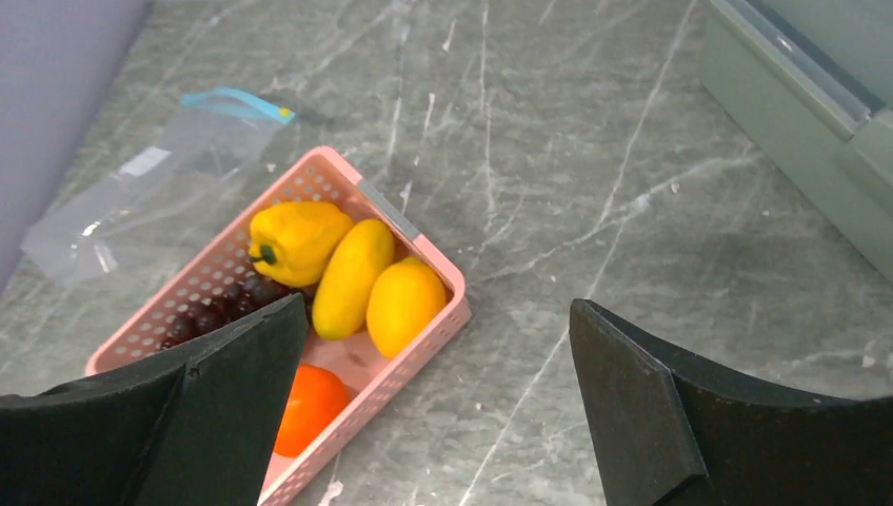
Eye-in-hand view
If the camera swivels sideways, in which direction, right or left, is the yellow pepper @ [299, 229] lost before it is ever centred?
right
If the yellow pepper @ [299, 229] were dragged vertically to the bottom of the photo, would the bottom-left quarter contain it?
yes
